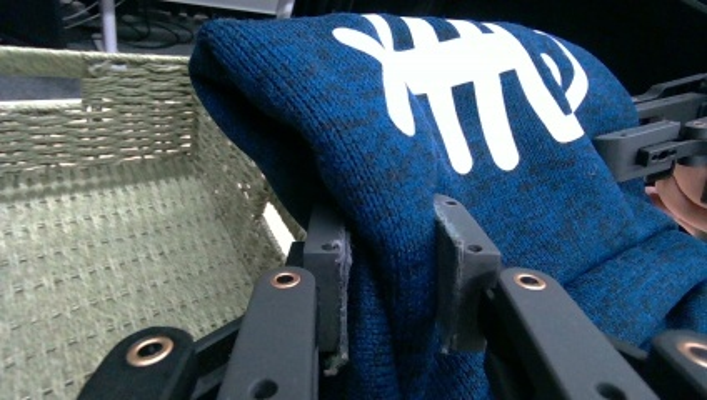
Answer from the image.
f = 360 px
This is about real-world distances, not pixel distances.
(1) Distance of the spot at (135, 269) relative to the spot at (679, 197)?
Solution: around 39.7 cm
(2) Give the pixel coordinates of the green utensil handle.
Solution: not visible
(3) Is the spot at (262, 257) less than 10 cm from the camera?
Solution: no
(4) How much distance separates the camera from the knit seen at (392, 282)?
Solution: around 8.7 cm
